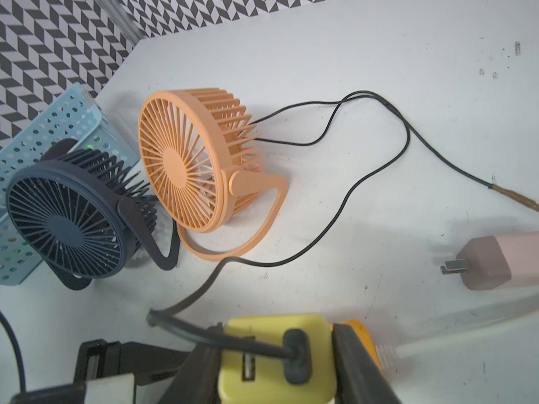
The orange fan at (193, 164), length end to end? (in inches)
6.3 inches
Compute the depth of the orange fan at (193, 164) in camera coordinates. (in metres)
0.209 metres
